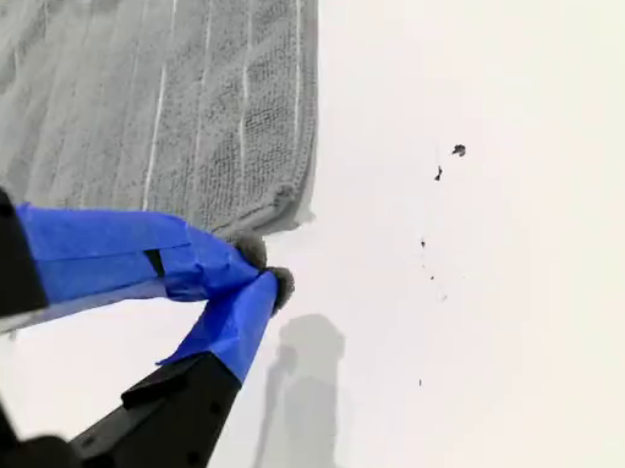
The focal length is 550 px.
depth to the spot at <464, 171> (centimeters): 14.9
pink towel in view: nope
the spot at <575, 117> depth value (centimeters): 13.6
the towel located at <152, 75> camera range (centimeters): 26.0
